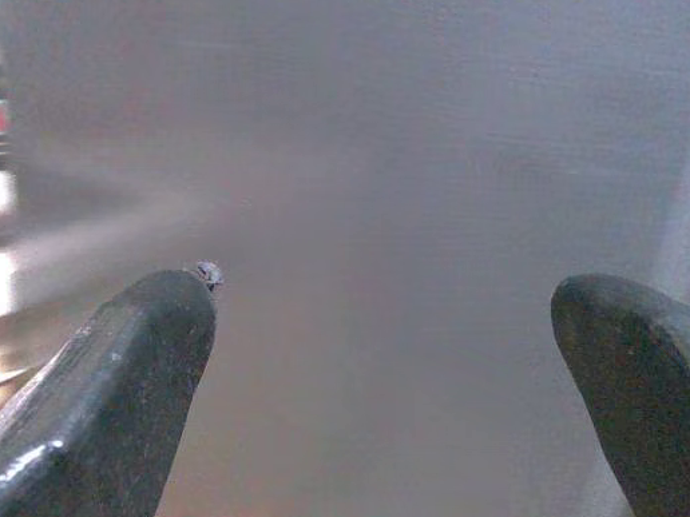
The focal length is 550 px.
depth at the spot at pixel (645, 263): 8.4 inches
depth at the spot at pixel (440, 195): 9.7 inches
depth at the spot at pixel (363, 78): 9.9 inches
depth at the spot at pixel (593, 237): 8.6 inches
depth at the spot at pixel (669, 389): 2.7 inches
